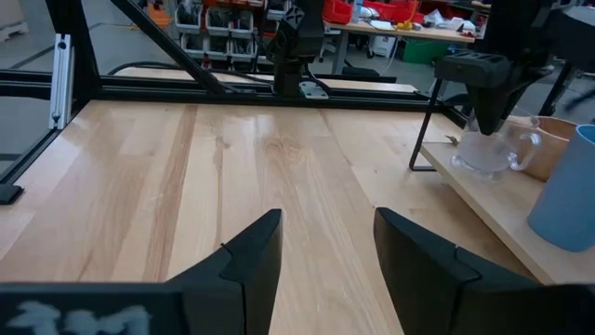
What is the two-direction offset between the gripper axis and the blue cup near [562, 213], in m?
right: 0.241 meters; down: 0.084 meters
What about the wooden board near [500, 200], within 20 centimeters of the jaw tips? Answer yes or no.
no
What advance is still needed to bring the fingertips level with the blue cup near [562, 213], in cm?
about 15.5 centimeters
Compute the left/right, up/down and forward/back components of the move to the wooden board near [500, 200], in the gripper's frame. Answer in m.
right: 0.228 meters; down: 0.103 meters; forward: 0.222 meters
